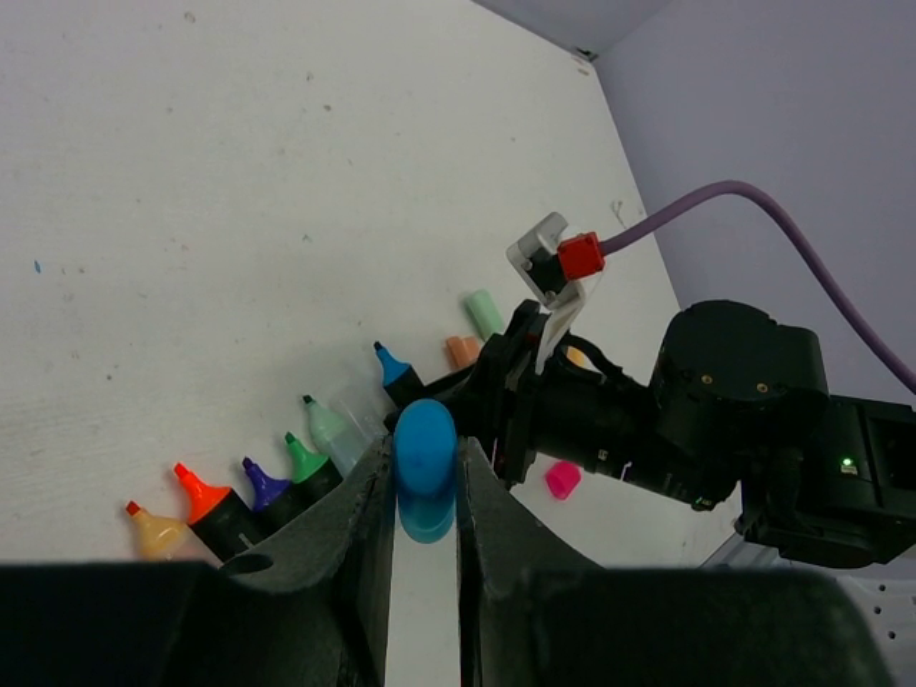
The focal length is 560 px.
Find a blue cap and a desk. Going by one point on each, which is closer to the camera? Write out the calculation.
Blue cap: pixel (424, 447), depth: about 13.3 cm
Desk: pixel (215, 215), depth: about 34.7 cm
Comparison: 13.3 < 34.7
Answer: blue cap
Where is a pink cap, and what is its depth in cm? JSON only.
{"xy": [561, 481], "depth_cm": 48.3}
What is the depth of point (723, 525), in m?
0.696
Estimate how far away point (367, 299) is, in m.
0.411
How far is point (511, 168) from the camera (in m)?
0.604
